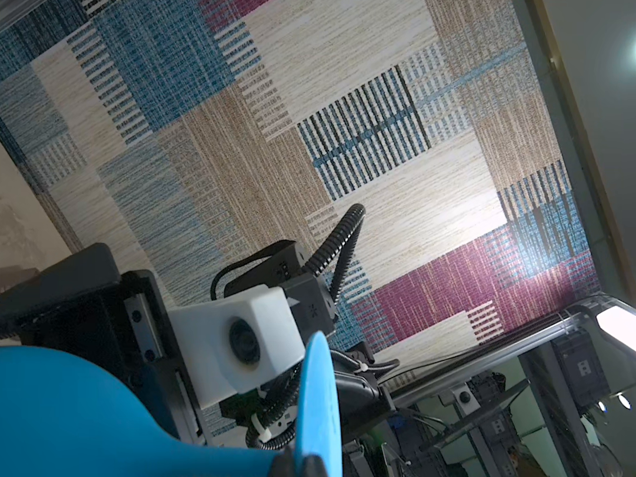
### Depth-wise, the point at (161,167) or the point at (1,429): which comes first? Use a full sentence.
Looking at the point at (161,167) and the point at (1,429), the camera sits closer to the point at (1,429).

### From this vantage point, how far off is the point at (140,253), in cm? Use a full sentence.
From where the picture was taken, the point at (140,253) is about 82.9 centimetres away.

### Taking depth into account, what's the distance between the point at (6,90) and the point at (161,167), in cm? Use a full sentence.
A straight line from the point at (6,90) to the point at (161,167) would be 32.4 centimetres long.

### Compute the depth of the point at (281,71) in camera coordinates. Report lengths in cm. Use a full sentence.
The distance from the camera to the point at (281,71) is 75.3 centimetres.

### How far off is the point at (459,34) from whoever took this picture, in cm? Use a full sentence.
The estimated depth of the point at (459,34) from the camera is 74.0 centimetres.

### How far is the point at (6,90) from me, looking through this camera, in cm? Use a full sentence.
The estimated depth of the point at (6,90) from the camera is 75.2 centimetres.

